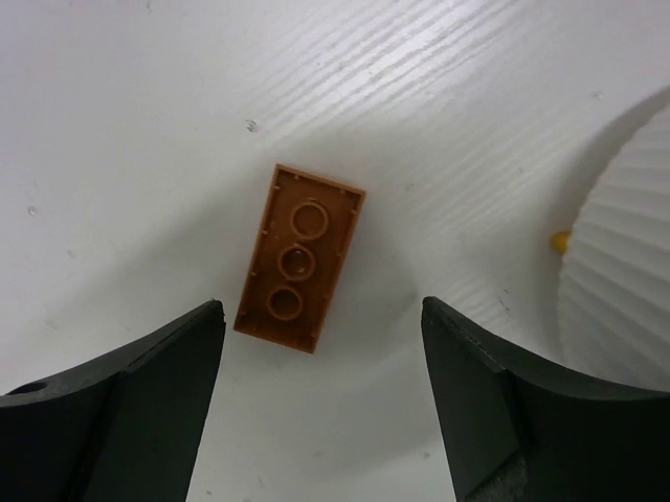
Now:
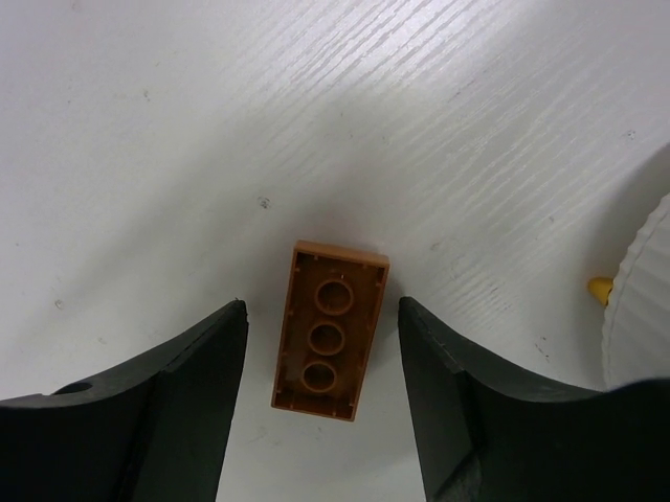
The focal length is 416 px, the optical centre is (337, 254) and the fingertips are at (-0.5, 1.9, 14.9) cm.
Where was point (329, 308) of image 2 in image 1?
[303, 232]
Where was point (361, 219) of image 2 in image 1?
[342, 151]
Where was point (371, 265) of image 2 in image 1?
[348, 190]
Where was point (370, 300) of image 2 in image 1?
[343, 227]
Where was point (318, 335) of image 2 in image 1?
[289, 259]
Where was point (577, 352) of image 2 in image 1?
[536, 307]
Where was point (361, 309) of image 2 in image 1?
[334, 234]
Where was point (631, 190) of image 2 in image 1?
[595, 149]
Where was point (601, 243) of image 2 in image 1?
[564, 198]
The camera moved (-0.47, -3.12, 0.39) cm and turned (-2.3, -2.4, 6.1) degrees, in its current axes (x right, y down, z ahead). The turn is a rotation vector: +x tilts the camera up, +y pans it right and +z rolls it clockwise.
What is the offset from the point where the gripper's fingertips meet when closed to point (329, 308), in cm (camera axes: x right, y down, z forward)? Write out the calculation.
In image 1: (303, 232)
Lens distortion: small
Corrected for the turn = (303, 232) rotated by (2.3, 2.4, -6.1) degrees = (317, 218)
Disparity in y = 218 - 308 = -90 px
Pixels from centre = 218 - 254 = -36 px
Depth = (focal length * move down - pixels from centre * move ahead) / disparity = (416 * (-3.12) - (-36) * 0.39) / (-90) = (-1297.92 - (-14.04)) / (-90) = -1283.88 / (-90) = 14.3 cm
Right of the camera = (x - centre x) * depth / focal length = (329 - 337) * 14.3 / 416 = -0.3 cm
Down from the camera = (y - centre y) * depth / focal length = (308 - 254) * 14.3 / 416 = 1.9 cm
From the fingertips = (right, down, depth) - fingertips = (-0.3, 1.9, 14.3) - (-0.5, 1.9, 14.9) = (0.2, 0.0, -0.6) cm
Between the fingers? yes
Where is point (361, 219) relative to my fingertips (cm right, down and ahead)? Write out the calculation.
In image 1: (342, 151)
Lens distortion: small
Corrected for the turn = (342, 151) rotated by (2.3, 2.4, -6.1) degrees = (348, 132)
Disparity in y = 132 - 219 = -87 px
Pixels from centre = 132 - 254 = -122 px
Depth = (focal length * move down - pixels from centre * move ahead) / disparity = (416 * (-3.12) - (-122) * 0.39) / (-87) = (-1297.92 - (-47.58)) / (-87) = -1250.34 / (-87) = 14.4 cm
Right of the camera = (x - centre x) * depth / focal length = (361 - 337) * 14.4 / 416 = 0.8 cm
Down from the camera = (y - centre y) * depth / focal length = (219 - 254) * 14.4 / 416 = -1.2 cm
From the fingertips = (right, down, depth) - fingertips = (0.8, -1.2, 14.4) - (-0.5, 1.9, 14.9) = (1.3, -3.1, -0.5) cm
Between the fingers? no
